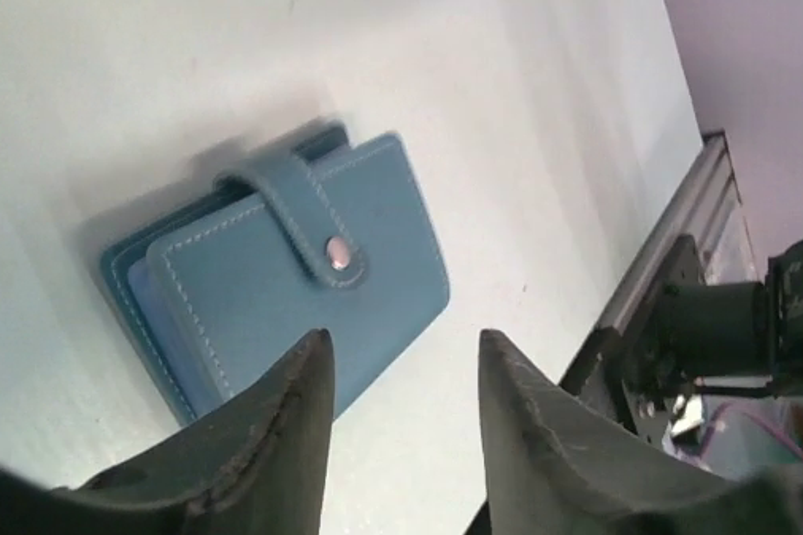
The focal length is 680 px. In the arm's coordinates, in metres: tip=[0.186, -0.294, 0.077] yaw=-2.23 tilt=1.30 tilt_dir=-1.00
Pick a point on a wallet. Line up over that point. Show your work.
Wallet: pixel (297, 253)
Spot straight below the gripper: (220, 366)
Error right in the image: about 0.008 m
Error up in the image: about 0.030 m
Image right, in the arm's axes = (cos(yaw), sin(yaw)) = (cos(-2.23), sin(-2.23)) = (-0.612, -0.790)
Image up, in the arm's axes = (-sin(yaw), cos(yaw)) = (0.790, -0.612)
Move = error right * image right + error up * image up = 0.008 * (-0.612, -0.790) + 0.030 * (0.790, -0.612) = (0.019, -0.025) m
Goal = tip + move = (0.186, -0.294) + (0.019, -0.025) = (0.205, -0.319) m
Length of the move = sqrt(0.019^2 + (-0.025)^2) = 0.031 m
Lined up before moving (within 0.02 m)? 0.031 >= 0.02, so no
